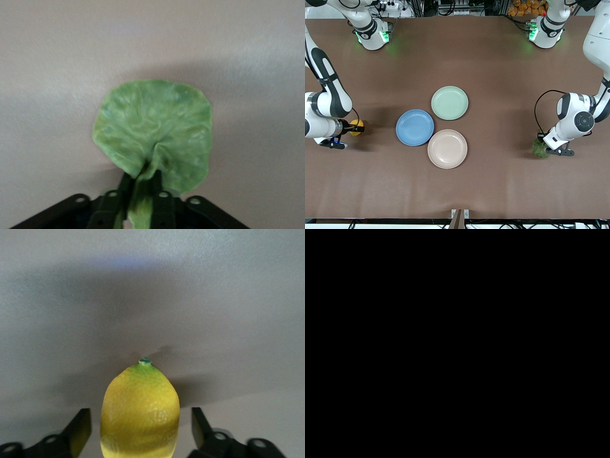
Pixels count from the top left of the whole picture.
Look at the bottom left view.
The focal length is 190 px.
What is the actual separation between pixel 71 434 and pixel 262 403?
0.174m

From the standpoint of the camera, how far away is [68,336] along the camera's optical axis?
155 mm

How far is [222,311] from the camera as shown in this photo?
14.7 centimetres

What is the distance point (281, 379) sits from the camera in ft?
0.563

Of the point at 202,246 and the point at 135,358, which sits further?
the point at 135,358

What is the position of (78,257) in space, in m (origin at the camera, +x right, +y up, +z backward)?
(-0.054, 0.062, -0.132)

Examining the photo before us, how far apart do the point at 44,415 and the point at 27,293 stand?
12.2 cm

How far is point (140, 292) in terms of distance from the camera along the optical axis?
0.141m

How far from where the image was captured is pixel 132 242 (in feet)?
0.421

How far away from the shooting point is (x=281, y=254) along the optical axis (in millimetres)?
131

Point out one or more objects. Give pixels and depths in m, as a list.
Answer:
- lemon [140, 413]: 0.121 m

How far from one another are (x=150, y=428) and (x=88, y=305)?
0.102m

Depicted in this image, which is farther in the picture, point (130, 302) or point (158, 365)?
point (158, 365)

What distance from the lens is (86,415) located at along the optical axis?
5.51 inches

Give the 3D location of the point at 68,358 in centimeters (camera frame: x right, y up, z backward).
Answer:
(-7.5, -1.3, -16.2)

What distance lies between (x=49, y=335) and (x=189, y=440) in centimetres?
17.6

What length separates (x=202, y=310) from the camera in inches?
5.77
